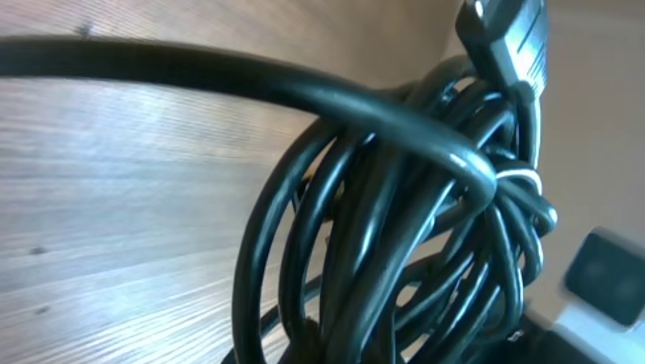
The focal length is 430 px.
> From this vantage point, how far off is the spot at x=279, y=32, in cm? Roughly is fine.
38 cm
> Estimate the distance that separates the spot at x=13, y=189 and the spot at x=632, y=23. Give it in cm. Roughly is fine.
95 cm
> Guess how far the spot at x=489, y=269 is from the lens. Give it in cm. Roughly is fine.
13 cm
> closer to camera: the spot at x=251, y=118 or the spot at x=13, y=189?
The spot at x=13, y=189
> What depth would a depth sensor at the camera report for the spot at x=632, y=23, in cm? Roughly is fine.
77 cm
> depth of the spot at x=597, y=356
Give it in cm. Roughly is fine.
21 cm
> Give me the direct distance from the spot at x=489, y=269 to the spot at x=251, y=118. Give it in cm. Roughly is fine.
29 cm
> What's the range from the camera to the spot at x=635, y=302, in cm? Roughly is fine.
20 cm
